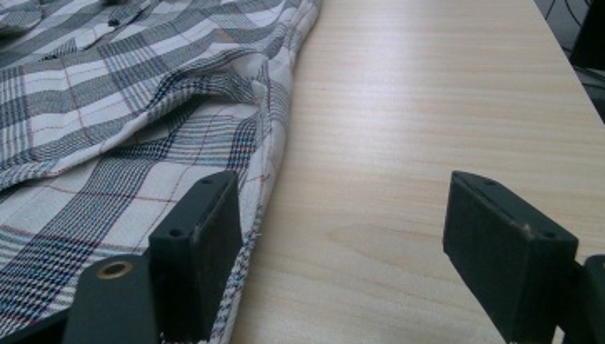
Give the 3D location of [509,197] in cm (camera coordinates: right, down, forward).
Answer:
(4.6, 0.6, 8.0)

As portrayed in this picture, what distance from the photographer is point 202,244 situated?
7.1 centimetres

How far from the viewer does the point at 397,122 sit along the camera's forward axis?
0.205 metres

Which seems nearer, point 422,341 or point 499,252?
point 499,252

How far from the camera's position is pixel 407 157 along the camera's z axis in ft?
0.600

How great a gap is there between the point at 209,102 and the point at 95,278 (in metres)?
0.176

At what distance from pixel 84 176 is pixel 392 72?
199 millimetres

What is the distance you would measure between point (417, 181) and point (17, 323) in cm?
17.3

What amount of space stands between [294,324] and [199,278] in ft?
0.225

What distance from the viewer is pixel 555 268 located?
0.065 metres

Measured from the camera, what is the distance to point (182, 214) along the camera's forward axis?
7.6 cm

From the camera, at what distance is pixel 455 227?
0.305 feet

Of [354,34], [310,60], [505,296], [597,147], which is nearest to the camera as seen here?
[505,296]

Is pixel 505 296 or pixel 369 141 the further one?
pixel 369 141

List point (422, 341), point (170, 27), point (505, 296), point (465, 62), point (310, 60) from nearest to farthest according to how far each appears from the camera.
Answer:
point (505, 296)
point (422, 341)
point (465, 62)
point (310, 60)
point (170, 27)

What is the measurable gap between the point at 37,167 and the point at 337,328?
0.180m

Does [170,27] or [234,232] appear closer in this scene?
[234,232]

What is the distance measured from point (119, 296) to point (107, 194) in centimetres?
14.3

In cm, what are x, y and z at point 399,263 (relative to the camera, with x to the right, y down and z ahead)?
(3.7, 3.5, 14.0)

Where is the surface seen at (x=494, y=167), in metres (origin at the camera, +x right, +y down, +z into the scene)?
(0.092, -0.002, 0.171)

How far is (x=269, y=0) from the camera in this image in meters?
0.369

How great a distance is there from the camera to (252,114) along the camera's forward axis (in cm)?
21.6

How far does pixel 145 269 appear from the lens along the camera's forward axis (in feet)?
0.211
